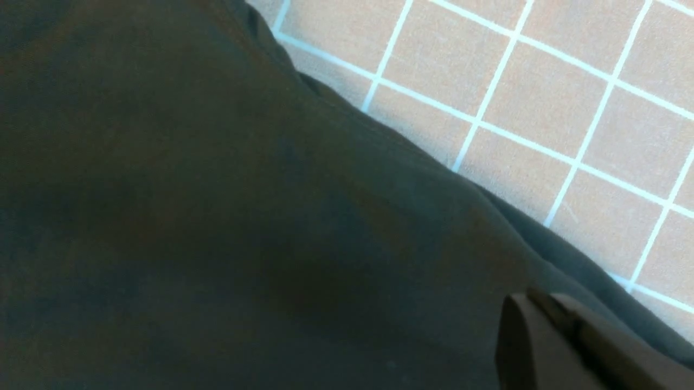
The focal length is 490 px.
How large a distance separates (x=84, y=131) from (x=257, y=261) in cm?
8.7

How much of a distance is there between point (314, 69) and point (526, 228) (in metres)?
0.12

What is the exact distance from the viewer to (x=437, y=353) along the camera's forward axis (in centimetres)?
20.9

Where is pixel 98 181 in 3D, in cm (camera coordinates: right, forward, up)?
(-10.4, 20.0, 0.9)

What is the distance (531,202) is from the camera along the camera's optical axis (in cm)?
22.0

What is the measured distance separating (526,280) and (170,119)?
6.37 inches

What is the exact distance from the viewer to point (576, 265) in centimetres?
21.5

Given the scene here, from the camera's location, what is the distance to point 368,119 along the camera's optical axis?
21.1cm

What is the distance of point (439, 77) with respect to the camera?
21.4 centimetres

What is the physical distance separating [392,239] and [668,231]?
0.415 feet

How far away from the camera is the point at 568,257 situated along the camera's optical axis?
0.21 metres

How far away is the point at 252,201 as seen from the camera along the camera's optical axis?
0.20 meters

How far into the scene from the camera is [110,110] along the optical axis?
200 millimetres

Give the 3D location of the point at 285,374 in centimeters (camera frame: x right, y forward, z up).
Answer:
(-3.0, 20.5, -7.1)

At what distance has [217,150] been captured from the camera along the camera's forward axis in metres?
0.20

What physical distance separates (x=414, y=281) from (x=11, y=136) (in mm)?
173

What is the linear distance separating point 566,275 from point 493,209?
4.3 centimetres

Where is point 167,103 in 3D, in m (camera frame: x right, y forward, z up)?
(-0.077, 0.201, 0.041)
